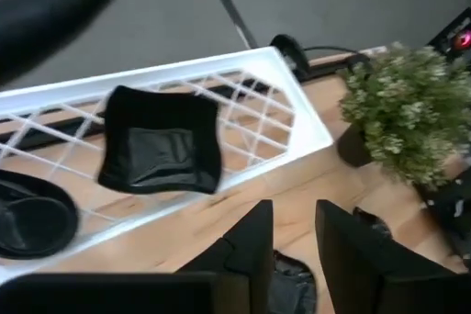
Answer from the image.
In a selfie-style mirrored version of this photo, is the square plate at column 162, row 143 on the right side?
yes
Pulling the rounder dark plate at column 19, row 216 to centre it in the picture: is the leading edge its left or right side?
right
